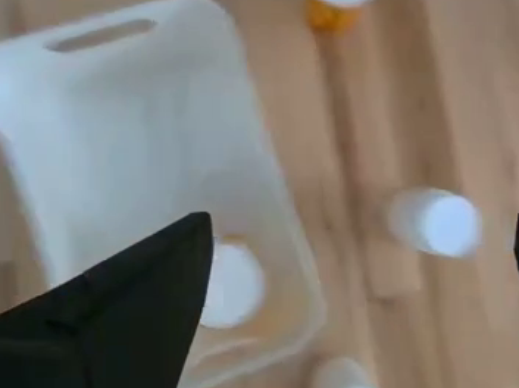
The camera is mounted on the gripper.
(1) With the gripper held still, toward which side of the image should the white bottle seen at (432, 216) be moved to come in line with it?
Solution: left
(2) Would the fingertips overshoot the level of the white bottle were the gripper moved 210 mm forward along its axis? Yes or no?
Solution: yes
